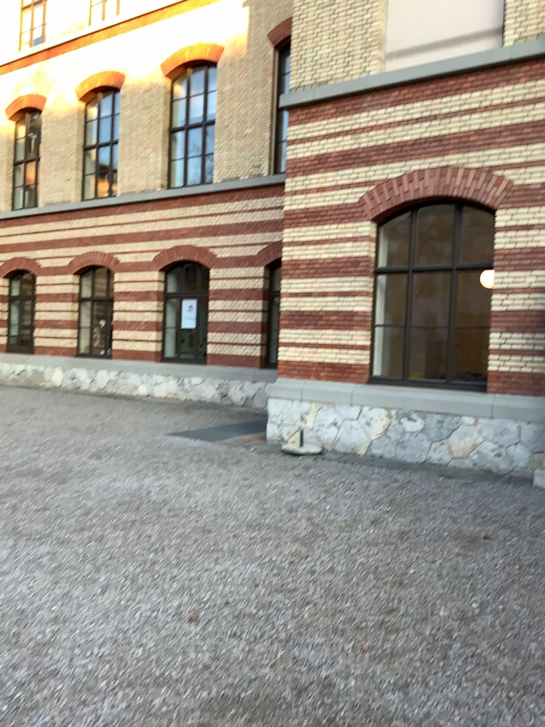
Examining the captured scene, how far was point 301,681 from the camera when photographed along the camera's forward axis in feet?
9.33

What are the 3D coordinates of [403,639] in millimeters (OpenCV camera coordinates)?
(707, 1521, 3236)

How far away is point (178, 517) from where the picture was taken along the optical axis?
4809 mm

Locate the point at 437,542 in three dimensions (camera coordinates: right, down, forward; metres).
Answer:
(1.24, 1.40, 4.52)

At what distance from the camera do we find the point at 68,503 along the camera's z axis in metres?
4.89

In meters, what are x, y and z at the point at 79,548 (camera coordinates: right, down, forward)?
(-1.34, 1.35, 4.21)

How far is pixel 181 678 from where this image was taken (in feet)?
9.29

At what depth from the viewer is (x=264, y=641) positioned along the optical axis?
317 centimetres

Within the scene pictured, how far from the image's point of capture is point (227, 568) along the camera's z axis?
160 inches

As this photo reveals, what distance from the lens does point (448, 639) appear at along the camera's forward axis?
3244 mm

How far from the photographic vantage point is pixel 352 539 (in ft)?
15.0

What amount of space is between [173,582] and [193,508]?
116cm

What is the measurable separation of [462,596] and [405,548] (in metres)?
0.71

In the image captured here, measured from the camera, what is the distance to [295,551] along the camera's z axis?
14.3ft
